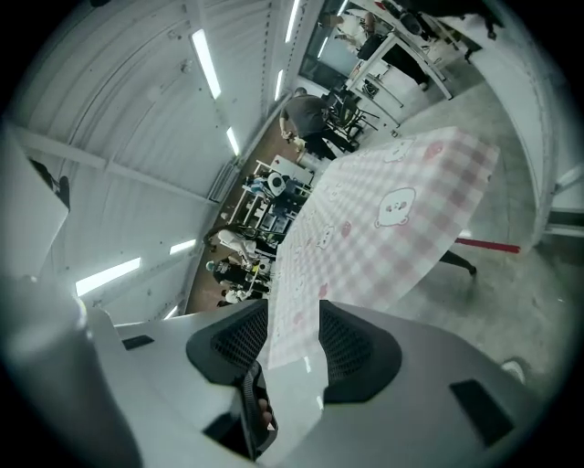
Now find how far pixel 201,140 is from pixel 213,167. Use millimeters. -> The distance from pixel 213,167 to pixel 201,140 is 1258 mm.
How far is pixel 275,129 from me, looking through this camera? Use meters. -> Measured from the camera, pixel 275,129 is 5.088 m away.
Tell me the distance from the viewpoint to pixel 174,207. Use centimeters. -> In camera coordinates, pixel 174,207 has a depth of 278.0 cm.
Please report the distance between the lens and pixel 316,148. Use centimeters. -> The z-distance from the camera to pixel 316,148 is 227.9 cm.
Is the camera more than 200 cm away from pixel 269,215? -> yep
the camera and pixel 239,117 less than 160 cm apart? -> nope
